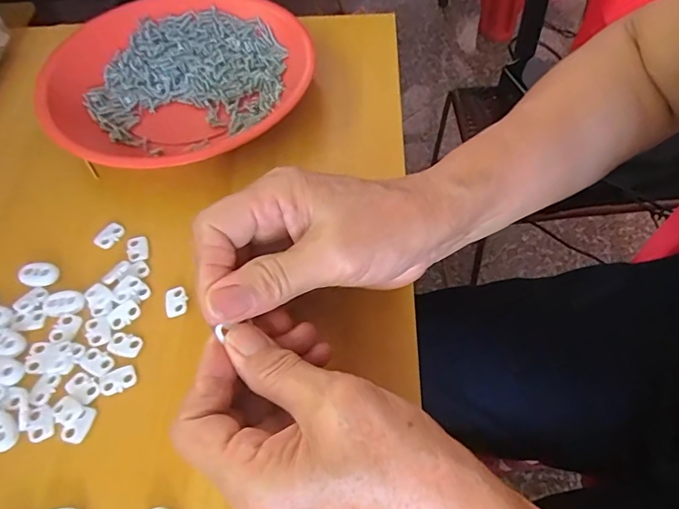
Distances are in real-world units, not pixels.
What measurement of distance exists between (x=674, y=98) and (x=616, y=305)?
16.3cm

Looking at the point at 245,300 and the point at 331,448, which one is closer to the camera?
the point at 331,448

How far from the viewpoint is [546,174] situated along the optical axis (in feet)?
0.96

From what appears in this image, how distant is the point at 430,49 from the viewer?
1.25 meters

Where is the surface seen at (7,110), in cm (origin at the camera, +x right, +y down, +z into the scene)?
(-24.6, -10.6, 40.8)

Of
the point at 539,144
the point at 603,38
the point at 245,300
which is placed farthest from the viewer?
the point at 603,38

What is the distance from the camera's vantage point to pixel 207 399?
202mm

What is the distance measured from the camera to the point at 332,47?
0.44 m

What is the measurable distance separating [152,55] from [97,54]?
0.04 metres

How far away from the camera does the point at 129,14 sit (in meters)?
0.43

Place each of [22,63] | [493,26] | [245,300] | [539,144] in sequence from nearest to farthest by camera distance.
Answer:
[245,300]
[539,144]
[22,63]
[493,26]

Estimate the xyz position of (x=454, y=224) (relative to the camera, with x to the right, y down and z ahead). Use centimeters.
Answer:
(6.0, -1.5, 24.9)

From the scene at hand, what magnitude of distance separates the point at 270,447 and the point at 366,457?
0.122 feet

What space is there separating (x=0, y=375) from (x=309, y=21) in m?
0.35

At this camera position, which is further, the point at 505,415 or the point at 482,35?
the point at 482,35

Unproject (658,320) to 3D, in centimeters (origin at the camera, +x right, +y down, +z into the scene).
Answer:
(24.9, 5.2, 35.3)

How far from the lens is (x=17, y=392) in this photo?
0.907ft

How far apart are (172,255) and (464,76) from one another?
1.05 m

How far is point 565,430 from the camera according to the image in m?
0.36

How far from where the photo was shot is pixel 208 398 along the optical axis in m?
0.20

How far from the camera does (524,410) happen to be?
376 millimetres

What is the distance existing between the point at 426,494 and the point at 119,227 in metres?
0.26

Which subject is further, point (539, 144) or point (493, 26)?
point (493, 26)
